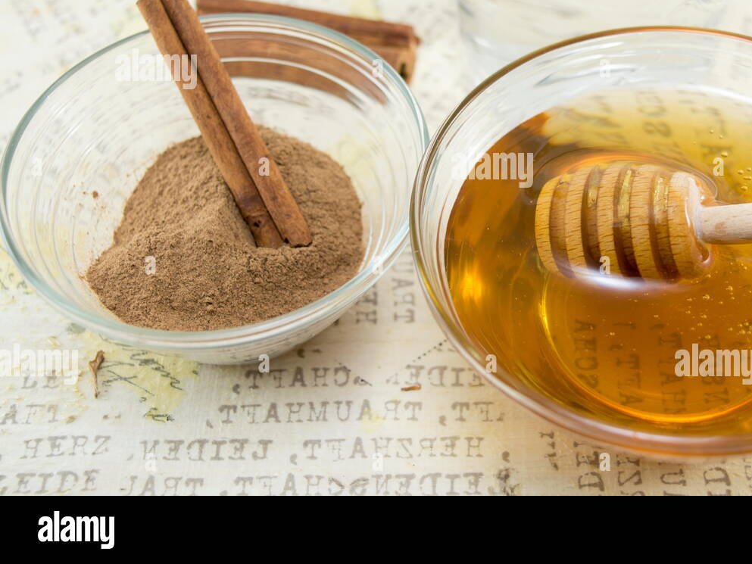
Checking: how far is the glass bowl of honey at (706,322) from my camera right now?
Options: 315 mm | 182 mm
315 mm
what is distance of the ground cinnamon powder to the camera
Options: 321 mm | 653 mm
321 mm
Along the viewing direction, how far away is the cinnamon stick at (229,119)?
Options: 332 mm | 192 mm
332 mm
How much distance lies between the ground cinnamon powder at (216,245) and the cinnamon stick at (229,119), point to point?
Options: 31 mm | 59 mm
31 mm
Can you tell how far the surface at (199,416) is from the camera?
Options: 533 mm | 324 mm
324 mm
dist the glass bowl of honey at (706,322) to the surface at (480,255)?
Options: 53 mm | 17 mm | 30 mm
53 mm
